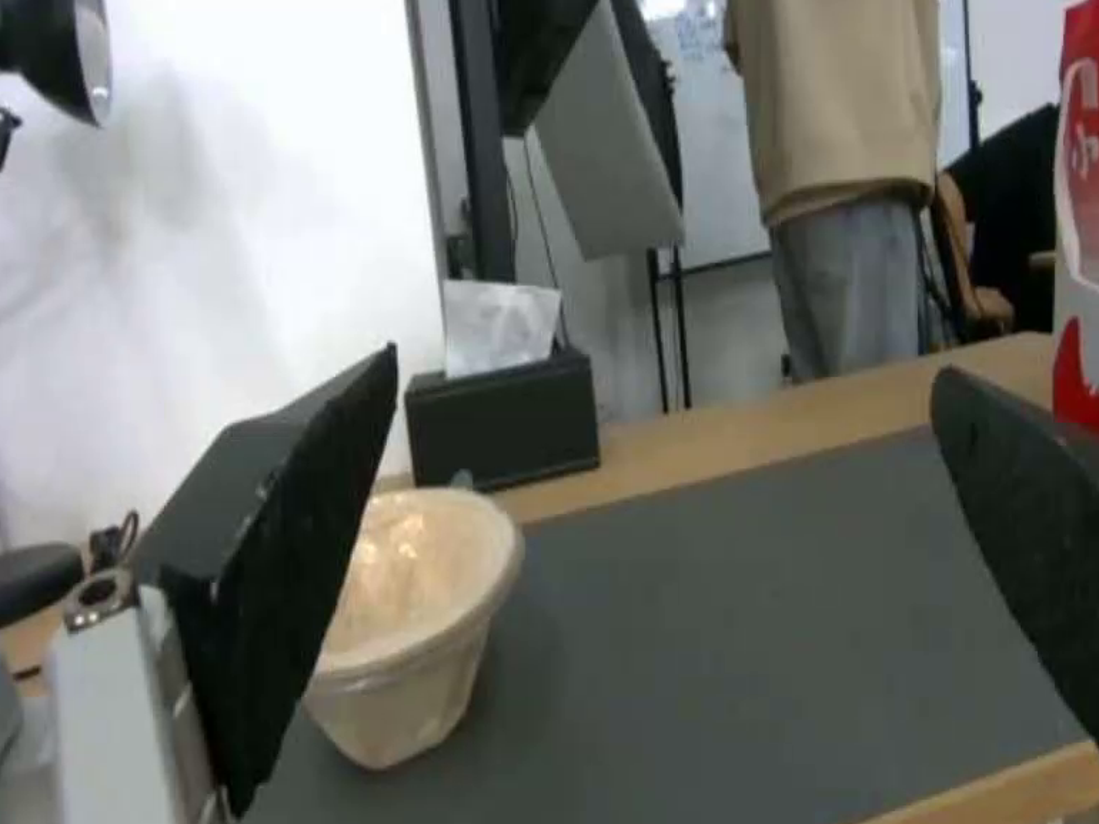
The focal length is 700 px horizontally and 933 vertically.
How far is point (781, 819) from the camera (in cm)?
29.9
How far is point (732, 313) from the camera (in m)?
3.170
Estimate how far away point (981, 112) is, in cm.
338.4
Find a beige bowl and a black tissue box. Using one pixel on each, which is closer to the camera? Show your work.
Beige bowl: pixel (440, 550), depth ≈ 46.5 cm
Black tissue box: pixel (517, 426), depth ≈ 73.9 cm
Comparison: 46.5 < 73.9
Answer: beige bowl
